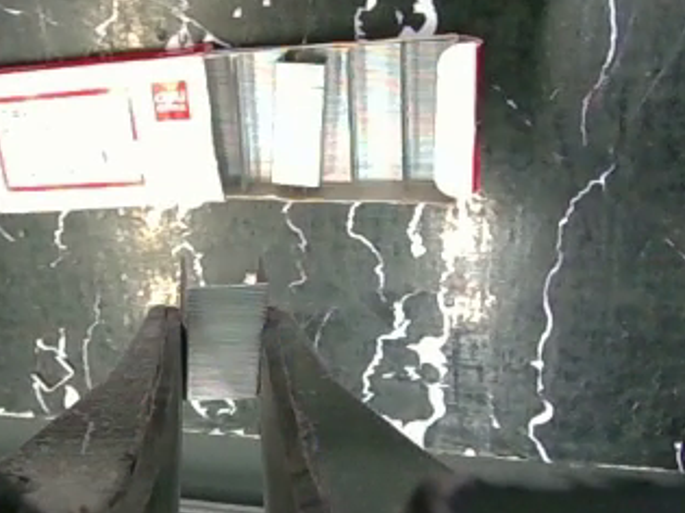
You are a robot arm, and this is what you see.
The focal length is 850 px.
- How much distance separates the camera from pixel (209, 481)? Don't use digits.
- twenty-eight centimetres
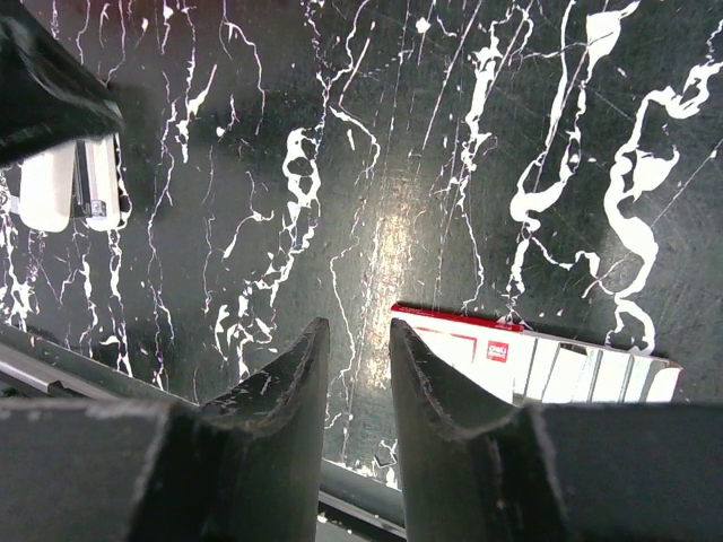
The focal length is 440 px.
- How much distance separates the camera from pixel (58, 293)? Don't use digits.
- thirty-seven centimetres
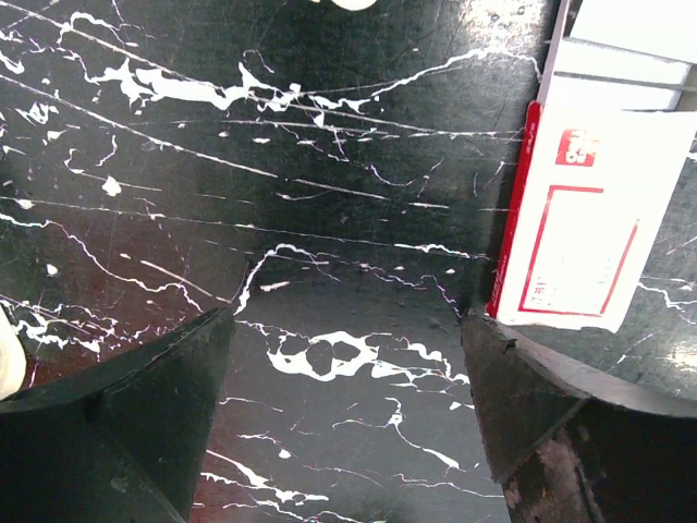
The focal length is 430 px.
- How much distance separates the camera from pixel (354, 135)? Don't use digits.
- thirteen centimetres
